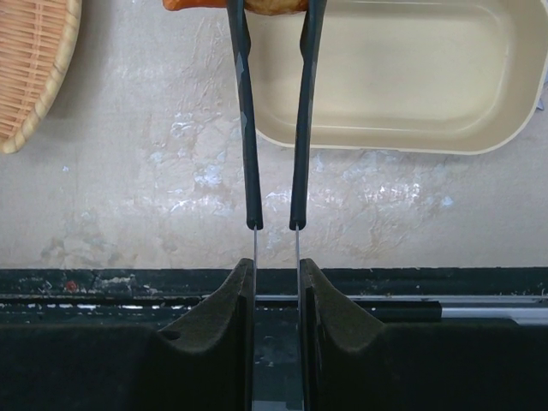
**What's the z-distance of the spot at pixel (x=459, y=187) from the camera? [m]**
0.292 m

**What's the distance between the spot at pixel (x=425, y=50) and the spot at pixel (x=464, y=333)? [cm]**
27.1 cm

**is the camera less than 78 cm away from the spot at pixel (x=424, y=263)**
yep

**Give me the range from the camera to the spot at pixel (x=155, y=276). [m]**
0.346 m

